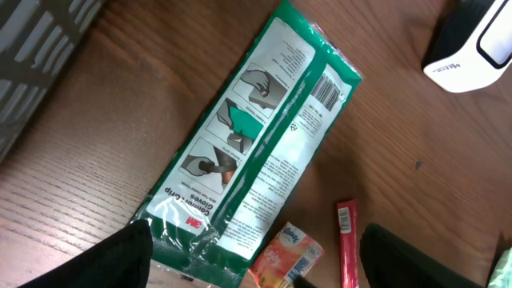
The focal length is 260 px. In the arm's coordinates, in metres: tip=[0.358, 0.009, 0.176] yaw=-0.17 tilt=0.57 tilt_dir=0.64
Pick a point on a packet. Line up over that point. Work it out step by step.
Packet: at (214, 202)
Spot straight below the gripper: (185, 169)
Offset right in the image ≈ 0.028 m
Offset up in the image ≈ -0.036 m
Image right, in the arm's axes = (cos(yaw), sin(yaw)) = (cos(-0.17), sin(-0.17)) = (0.986, -0.169)
Image up, in the arm's axes = (-sin(yaw), cos(yaw)) = (0.169, 0.986)
Move = offset right * image right + offset up * image up = 0.028 * (0.986, -0.169) + (-0.036) * (0.169, 0.986) = (0.022, -0.040) m
Target = tip + move = (0.358, 0.009) + (0.022, -0.040) = (0.380, -0.031) m
Length of the move = sqrt(0.022^2 + (-0.040)^2) = 0.046 m
Already lined up (within 0.02 m)? 0.046 >= 0.02, so no
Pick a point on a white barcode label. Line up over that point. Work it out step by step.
White barcode label: at (344, 215)
Spot straight below the gripper: (185, 169)
Offset right in the image ≈ 0.202 m
Offset up in the image ≈ -0.072 m
Image right, in the arm's axes = (cos(yaw), sin(yaw)) = (cos(-0.17), sin(-0.17)) = (0.986, -0.169)
Image up, in the arm's axes = (-sin(yaw), cos(yaw)) = (0.169, 0.986)
Move = offset right * image right + offset up * image up = 0.202 * (0.986, -0.169) + (-0.072) * (0.169, 0.986) = (0.187, -0.105) m
Target = tip + move = (0.358, 0.009) + (0.187, -0.105) = (0.545, -0.096) m
Length of the move = sqrt(0.187^2 + (-0.105)^2) = 0.214 m
Already lined up (within 0.02 m)? 0.214 >= 0.02, so no
